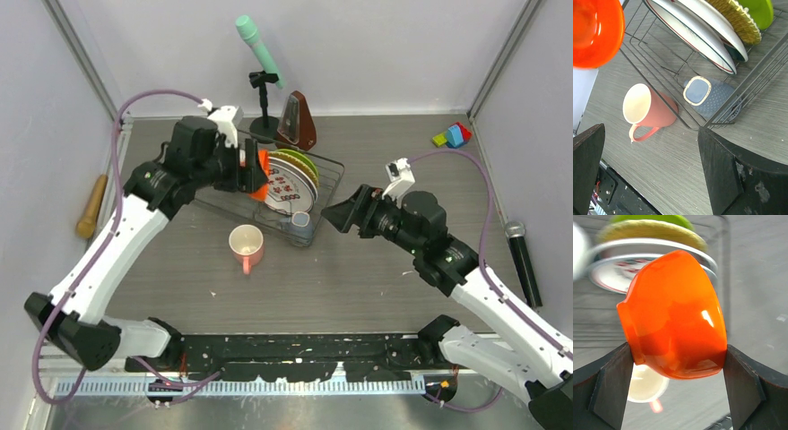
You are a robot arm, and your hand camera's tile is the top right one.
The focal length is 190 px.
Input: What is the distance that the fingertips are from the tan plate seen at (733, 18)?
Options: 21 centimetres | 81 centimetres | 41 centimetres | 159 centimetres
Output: 21 centimetres
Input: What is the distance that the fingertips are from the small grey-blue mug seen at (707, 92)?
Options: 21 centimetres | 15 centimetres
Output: 15 centimetres
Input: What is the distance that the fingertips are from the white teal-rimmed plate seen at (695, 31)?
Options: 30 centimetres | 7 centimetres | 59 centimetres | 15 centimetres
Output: 15 centimetres
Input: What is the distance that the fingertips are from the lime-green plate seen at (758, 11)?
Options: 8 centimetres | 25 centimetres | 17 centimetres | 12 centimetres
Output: 25 centimetres
